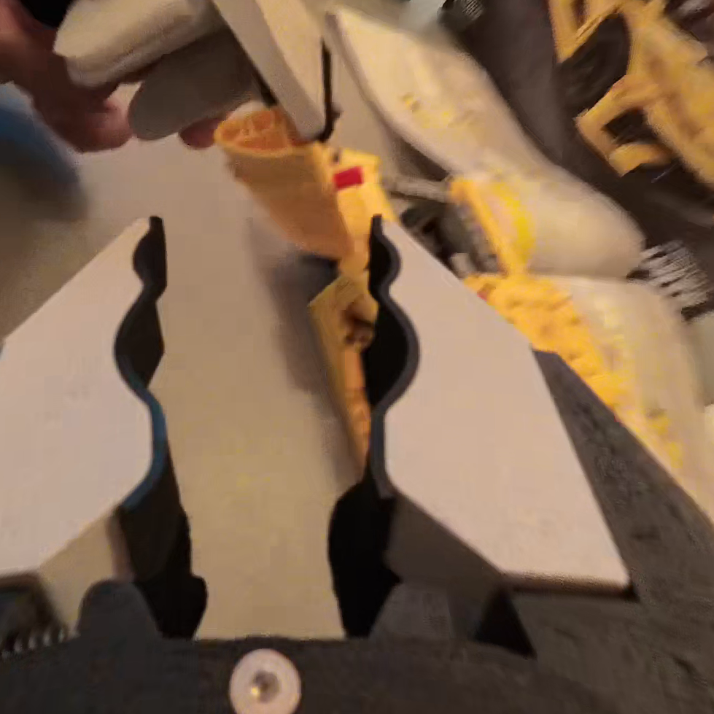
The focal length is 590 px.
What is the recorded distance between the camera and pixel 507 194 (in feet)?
1.250

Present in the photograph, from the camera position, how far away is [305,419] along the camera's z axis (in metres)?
0.244

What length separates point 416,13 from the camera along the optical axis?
0.557 meters

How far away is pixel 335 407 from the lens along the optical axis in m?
0.258

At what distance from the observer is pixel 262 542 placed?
20.8cm

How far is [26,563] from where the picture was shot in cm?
6.2

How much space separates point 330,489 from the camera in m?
0.237

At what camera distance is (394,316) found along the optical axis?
10.3cm

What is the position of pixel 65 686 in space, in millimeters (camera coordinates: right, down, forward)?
(-25, 27, 50)

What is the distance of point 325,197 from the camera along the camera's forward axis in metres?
0.143

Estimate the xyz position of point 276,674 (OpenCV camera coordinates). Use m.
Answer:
(-0.008, 0.027, 0.055)
